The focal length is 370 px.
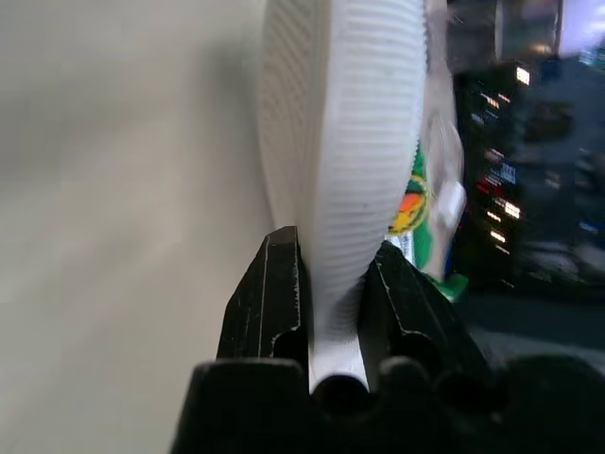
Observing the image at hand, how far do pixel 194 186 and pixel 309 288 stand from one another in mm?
95

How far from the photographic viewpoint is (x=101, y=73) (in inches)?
4.67

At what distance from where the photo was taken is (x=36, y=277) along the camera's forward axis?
0.11 metres

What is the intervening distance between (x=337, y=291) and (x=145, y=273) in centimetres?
8.8

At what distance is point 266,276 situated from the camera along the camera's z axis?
70 millimetres

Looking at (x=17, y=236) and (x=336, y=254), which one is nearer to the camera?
(x=336, y=254)

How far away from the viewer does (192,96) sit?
149 mm

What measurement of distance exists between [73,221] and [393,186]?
98 millimetres

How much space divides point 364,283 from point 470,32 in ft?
1.34

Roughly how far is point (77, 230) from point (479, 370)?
11.5 cm

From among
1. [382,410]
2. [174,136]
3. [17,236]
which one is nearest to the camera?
[382,410]

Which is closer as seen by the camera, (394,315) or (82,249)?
(394,315)

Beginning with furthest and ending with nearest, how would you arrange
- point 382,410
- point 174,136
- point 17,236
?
point 174,136 → point 17,236 → point 382,410

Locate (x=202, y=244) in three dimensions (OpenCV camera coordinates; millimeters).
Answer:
(-40, 7, 156)

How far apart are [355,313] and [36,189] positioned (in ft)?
0.31

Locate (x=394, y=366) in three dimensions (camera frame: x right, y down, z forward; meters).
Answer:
(0.016, 0.023, 0.060)

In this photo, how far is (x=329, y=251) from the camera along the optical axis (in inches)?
2.74

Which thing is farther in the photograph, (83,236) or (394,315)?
(83,236)

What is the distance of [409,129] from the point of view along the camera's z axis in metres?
0.07

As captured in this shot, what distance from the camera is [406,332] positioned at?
62 mm

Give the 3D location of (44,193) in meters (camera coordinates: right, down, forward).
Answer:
(-0.074, -0.010, 0.107)

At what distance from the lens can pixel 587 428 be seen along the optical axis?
0.159 feet

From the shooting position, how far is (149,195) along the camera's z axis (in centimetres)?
13.6
